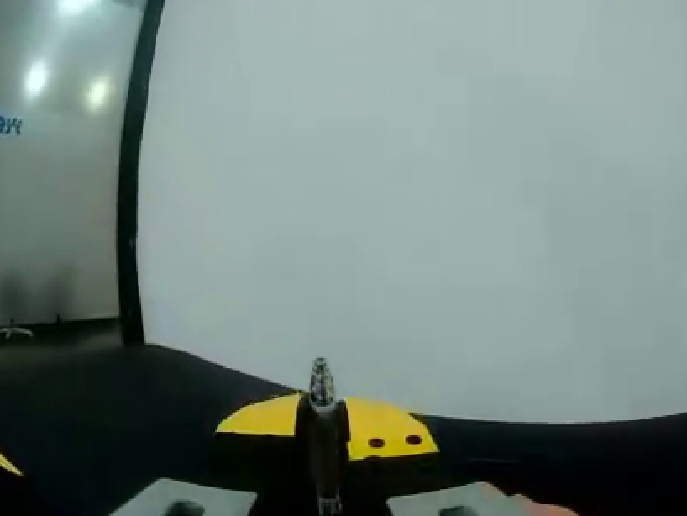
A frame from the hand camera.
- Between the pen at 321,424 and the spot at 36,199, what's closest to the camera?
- the pen at 321,424
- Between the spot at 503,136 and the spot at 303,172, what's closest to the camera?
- the spot at 503,136
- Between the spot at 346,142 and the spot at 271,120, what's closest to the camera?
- the spot at 346,142
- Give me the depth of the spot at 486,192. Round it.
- 37 centimetres
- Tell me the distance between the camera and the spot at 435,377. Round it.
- 41 centimetres
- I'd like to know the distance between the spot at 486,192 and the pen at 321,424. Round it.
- 34 centimetres
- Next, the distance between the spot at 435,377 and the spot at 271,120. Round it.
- 45 centimetres
